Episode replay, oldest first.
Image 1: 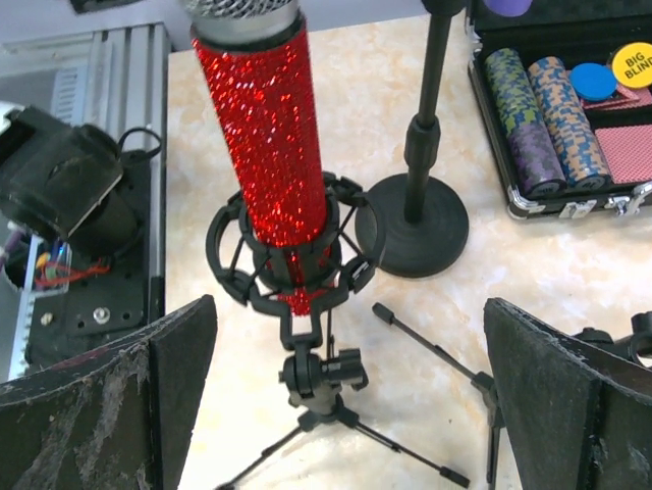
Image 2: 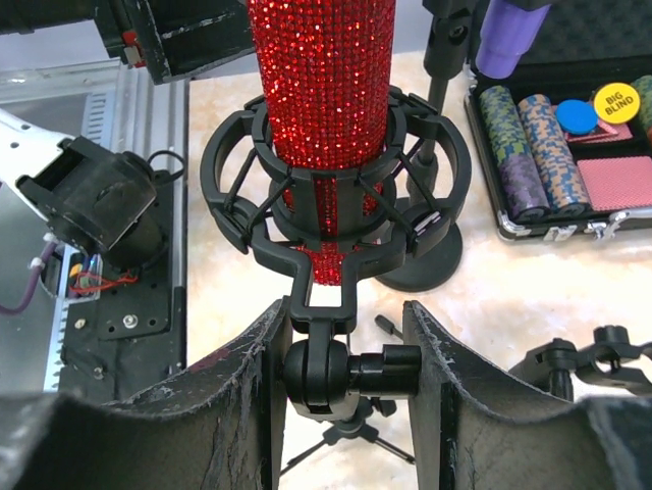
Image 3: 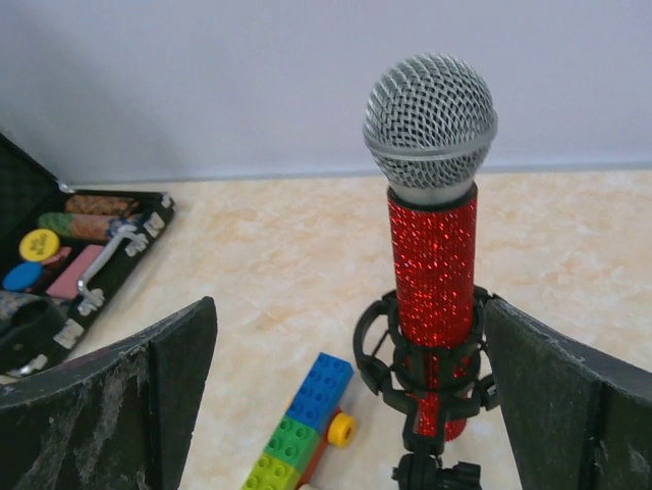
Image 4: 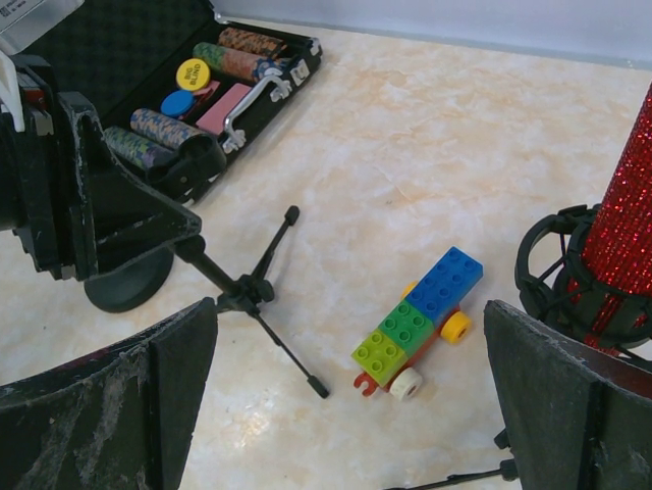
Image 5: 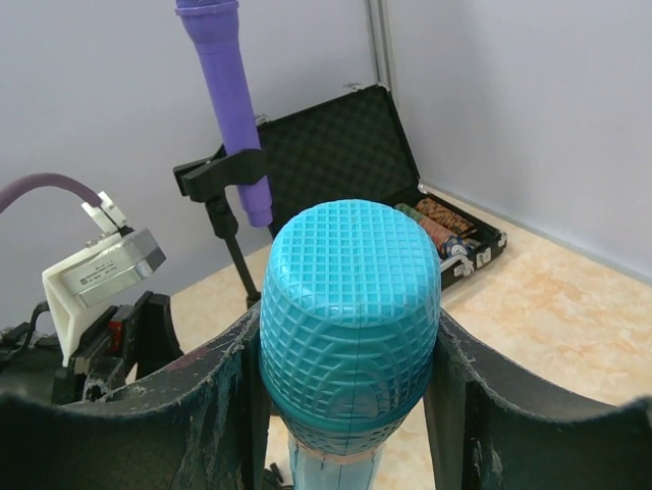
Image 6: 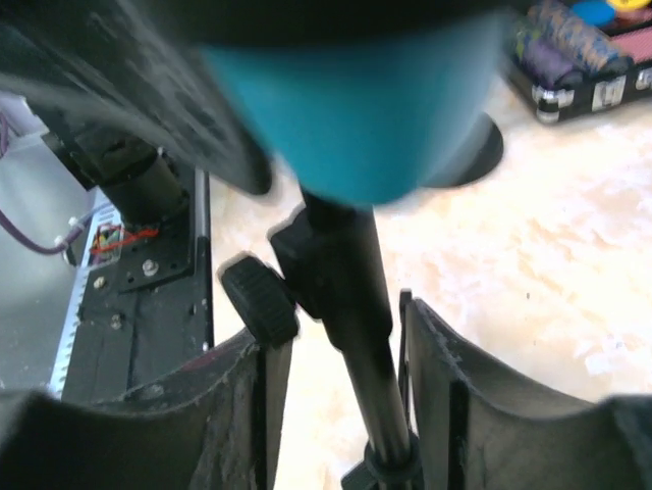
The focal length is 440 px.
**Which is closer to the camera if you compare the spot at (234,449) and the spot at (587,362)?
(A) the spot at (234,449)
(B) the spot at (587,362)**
(A) the spot at (234,449)

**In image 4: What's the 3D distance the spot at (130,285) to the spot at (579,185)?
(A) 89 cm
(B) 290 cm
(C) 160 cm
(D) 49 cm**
(D) 49 cm

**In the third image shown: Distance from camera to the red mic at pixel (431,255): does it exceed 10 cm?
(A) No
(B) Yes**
(B) Yes

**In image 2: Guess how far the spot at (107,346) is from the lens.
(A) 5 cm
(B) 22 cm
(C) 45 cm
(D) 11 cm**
(C) 45 cm

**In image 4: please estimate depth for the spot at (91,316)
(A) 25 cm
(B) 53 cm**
(B) 53 cm

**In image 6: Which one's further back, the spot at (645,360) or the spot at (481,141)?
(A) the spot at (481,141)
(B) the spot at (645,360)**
(A) the spot at (481,141)

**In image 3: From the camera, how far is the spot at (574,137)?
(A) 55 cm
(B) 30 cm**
(A) 55 cm

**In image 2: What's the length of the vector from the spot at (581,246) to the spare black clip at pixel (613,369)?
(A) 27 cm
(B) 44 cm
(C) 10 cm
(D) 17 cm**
(A) 27 cm

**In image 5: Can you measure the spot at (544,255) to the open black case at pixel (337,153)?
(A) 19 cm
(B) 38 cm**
(B) 38 cm

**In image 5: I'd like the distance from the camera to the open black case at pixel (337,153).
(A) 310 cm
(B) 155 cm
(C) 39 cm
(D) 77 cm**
(D) 77 cm

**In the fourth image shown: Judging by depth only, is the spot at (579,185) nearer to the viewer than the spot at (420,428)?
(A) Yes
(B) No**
(B) No

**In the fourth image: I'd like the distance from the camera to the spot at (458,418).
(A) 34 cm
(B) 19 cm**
(A) 34 cm

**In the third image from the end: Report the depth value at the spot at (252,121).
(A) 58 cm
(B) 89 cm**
(A) 58 cm

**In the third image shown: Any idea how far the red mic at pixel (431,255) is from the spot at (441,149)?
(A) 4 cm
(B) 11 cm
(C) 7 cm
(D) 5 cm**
(D) 5 cm

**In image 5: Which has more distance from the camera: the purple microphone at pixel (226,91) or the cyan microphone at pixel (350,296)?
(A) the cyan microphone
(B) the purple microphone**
(B) the purple microphone

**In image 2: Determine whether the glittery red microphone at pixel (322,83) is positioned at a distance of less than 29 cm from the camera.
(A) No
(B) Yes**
(B) Yes

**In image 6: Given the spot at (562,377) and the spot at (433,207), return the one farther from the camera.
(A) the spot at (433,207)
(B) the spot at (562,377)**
(A) the spot at (433,207)

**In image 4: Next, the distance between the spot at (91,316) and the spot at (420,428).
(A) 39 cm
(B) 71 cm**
(A) 39 cm

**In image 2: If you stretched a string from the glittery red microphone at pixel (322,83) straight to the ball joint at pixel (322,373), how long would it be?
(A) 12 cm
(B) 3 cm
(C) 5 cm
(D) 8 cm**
(D) 8 cm

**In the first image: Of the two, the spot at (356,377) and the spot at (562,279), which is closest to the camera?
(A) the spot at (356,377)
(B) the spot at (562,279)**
(A) the spot at (356,377)

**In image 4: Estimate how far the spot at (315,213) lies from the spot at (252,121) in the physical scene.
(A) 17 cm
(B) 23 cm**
(A) 17 cm

